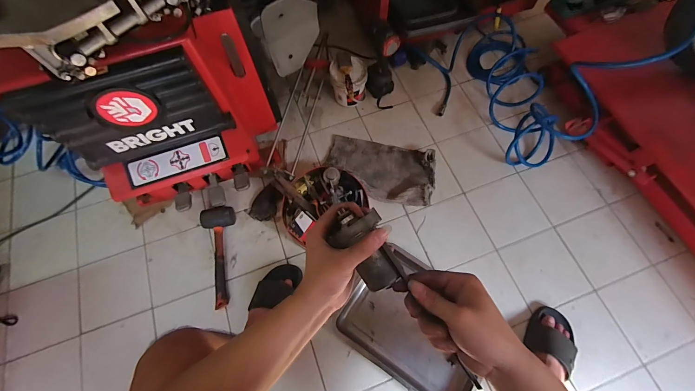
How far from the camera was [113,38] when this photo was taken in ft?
1.522

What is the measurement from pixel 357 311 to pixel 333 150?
515mm

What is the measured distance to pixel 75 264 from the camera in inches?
35.79

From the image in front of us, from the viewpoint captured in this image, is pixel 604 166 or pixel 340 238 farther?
pixel 604 166

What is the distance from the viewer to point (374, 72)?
3.437ft

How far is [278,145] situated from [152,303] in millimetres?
604

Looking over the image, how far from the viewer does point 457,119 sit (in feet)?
3.500

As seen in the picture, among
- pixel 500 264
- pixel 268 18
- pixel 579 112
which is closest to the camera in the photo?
pixel 268 18

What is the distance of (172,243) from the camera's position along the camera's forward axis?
0.929 meters

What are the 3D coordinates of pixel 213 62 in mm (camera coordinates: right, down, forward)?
(-311, -308, 710)

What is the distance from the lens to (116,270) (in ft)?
2.975

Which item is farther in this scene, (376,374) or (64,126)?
(376,374)

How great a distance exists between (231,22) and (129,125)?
0.309 metres

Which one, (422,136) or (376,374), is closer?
(376,374)

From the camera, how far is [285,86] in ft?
3.619

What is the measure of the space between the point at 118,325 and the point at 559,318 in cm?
121.2

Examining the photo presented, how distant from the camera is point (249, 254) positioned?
3.029ft

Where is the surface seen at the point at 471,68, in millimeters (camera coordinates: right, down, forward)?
(465, -476, 1149)

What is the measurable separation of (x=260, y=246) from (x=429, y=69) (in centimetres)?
89.2

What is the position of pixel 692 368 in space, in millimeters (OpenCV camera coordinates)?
(883, 442, 786)

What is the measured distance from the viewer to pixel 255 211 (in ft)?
3.146

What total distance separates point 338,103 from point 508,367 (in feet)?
3.156

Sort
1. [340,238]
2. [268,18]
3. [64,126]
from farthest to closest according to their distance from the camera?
[268,18] > [64,126] > [340,238]
